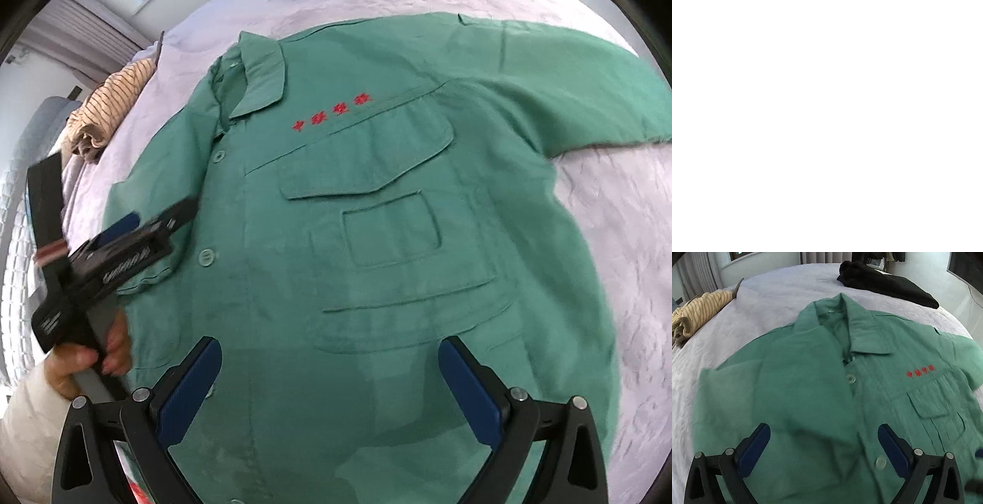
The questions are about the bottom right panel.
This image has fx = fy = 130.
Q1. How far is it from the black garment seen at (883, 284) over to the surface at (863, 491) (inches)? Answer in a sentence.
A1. The straight-line distance between the black garment seen at (883, 284) and the surface at (863, 491) is 22.5 inches.

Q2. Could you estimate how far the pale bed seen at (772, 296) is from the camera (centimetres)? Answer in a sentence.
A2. Looking through the camera, the pale bed seen at (772, 296) is about 32.0 centimetres away.

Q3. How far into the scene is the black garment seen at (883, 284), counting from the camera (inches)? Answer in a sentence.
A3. The camera is separated from the black garment seen at (883, 284) by 14.0 inches.

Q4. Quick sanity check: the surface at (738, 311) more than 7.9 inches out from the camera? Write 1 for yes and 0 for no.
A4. 1

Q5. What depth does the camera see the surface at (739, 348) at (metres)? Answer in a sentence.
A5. The surface at (739, 348) has a depth from the camera of 0.251 metres.

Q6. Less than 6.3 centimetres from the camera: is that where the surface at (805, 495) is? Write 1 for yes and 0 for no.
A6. 0

